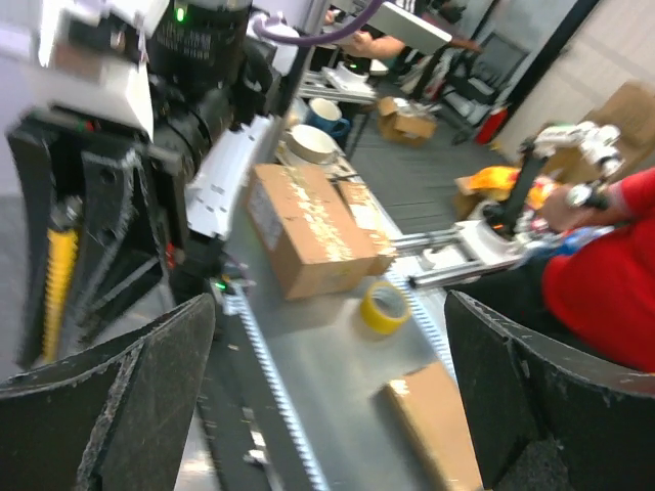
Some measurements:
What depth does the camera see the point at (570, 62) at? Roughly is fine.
372 cm
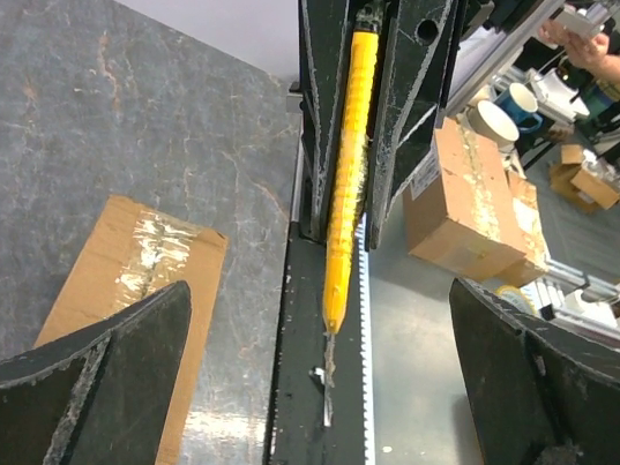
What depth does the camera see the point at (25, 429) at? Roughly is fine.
7 cm
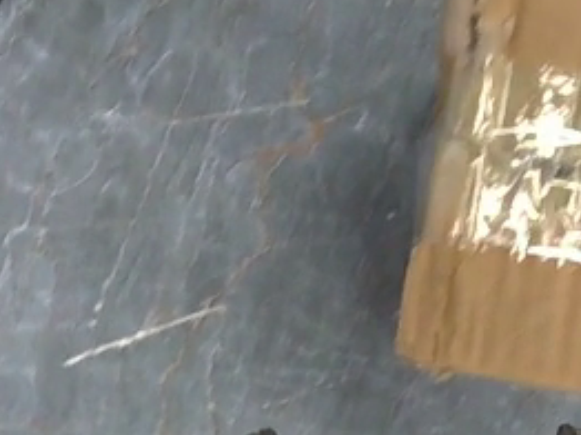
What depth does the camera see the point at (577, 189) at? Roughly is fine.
21 cm
